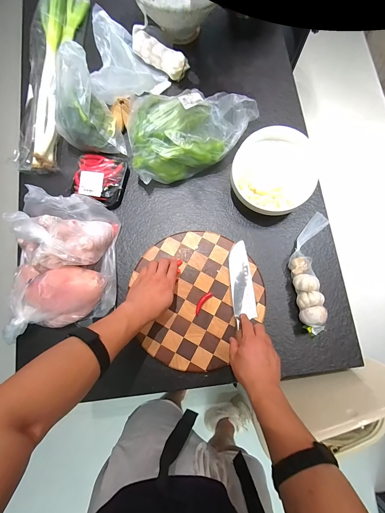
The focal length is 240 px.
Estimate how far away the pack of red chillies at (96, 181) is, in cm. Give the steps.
Endpoints: (120, 158), (107, 208)
Real size ~ 13.6 cm
Size in pixels = sqrt((120 - 107)**2 + (208 - 158)**2) = 52 px
Depth = focal length * real size / size in pixels = 240 * 13.6 / 52 = 62.8 cm
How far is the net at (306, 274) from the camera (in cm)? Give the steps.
Endpoints: (316, 211), (315, 336)
Real size ~ 29.3 cm
Size in pixels = sqrt((316 - 315)**2 + (336 - 211)**2) = 125 px
Depth = focal length * real size / size in pixels = 240 * 29.3 / 125 = 56.3 cm
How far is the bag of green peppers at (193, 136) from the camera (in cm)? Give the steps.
Endpoints: (129, 115), (259, 115)
Real size ~ 33.0 cm
Size in pixels = 259 - 129 = 130 px
Depth = focal length * real size / size in pixels = 240 * 33.0 / 130 = 60.9 cm
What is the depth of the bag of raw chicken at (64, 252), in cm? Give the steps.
Endpoints: (101, 203), (6, 341)
Real size ~ 37.9 cm
Size in pixels = sqrt((101 - 6)**2 + (341 - 203)**2) = 168 px
Depth = focal length * real size / size in pixels = 240 * 37.9 / 168 = 54.1 cm
